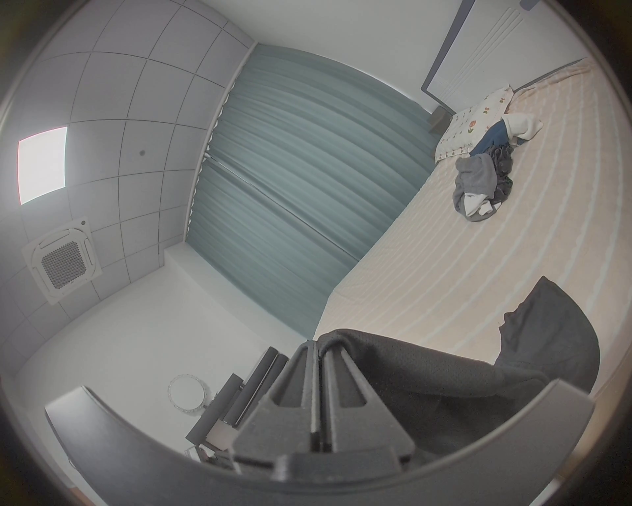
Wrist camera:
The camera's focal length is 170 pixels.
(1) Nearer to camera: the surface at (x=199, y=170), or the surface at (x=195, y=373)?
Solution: Pretty sure it's the surface at (x=195, y=373).
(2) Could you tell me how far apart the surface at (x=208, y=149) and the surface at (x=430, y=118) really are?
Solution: 271 cm
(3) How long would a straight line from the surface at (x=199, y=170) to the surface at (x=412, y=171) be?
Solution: Around 276 cm.
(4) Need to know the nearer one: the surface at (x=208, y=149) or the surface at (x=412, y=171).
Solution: Going with the surface at (x=412, y=171).
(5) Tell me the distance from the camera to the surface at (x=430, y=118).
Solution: Depth: 116 cm.
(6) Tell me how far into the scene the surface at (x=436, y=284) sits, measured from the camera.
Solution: 45 cm from the camera.
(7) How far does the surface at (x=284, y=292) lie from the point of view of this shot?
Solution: Its depth is about 242 cm.
